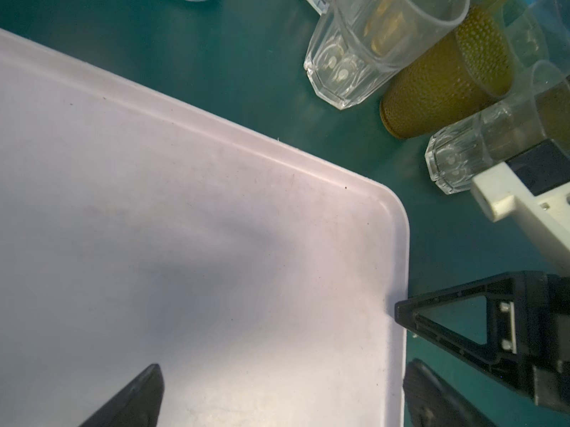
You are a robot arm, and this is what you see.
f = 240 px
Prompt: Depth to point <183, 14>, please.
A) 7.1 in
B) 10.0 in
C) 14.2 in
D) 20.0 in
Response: A) 7.1 in

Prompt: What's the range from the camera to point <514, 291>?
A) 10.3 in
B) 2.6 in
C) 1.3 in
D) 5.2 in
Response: D) 5.2 in

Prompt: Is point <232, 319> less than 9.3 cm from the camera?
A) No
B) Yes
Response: A) No

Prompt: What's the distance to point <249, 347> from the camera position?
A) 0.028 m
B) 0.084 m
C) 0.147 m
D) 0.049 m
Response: C) 0.147 m

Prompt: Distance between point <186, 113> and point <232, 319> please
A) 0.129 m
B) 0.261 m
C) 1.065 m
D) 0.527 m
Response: A) 0.129 m

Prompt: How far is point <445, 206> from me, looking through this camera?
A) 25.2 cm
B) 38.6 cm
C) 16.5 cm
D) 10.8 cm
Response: A) 25.2 cm

